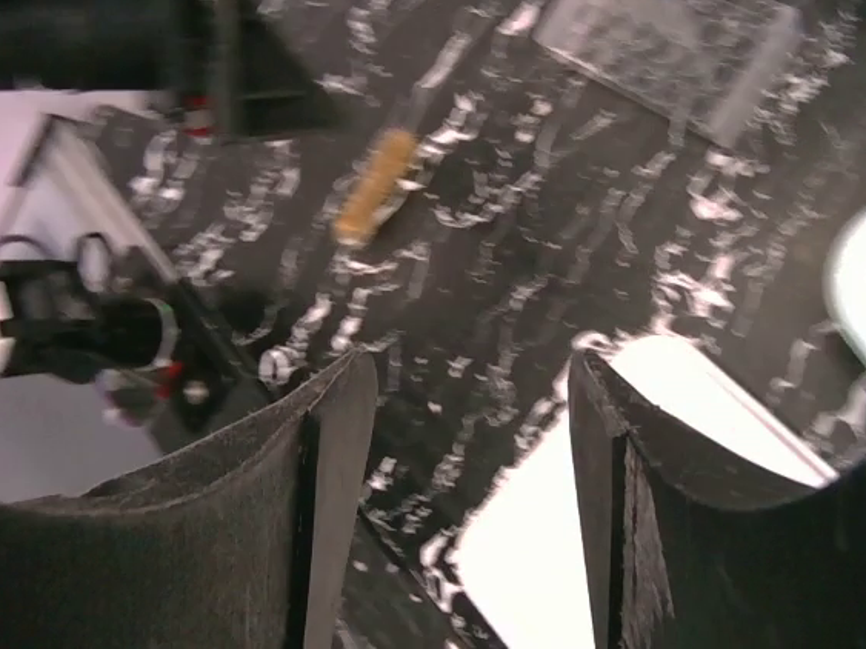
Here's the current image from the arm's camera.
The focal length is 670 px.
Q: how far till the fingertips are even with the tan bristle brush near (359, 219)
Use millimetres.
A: The gripper's remaining advance to be level with the tan bristle brush near (359, 219) is 277 mm.
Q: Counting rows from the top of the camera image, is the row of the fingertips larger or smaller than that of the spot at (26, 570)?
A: The row number is smaller for the fingertips.
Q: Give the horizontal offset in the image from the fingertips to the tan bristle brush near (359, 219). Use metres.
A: Centering the tool tip on the tan bristle brush near (359, 219) calls for a sideways translation of 0.095 m to the left.
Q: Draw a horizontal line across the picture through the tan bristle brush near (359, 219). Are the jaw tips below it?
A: Yes.
